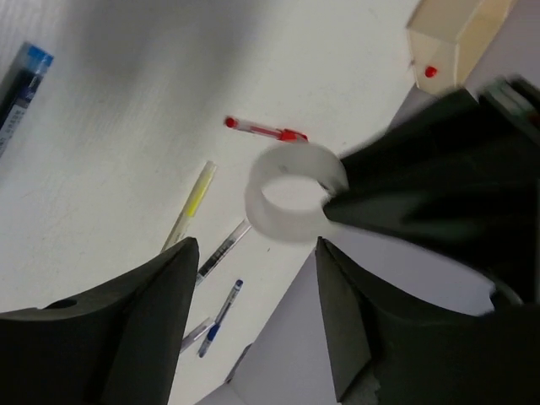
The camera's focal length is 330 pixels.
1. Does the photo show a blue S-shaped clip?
no
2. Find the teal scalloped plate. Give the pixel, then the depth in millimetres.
no teal scalloped plate in this image
3. Give the pixel coordinates of the red pen.
column 262, row 130
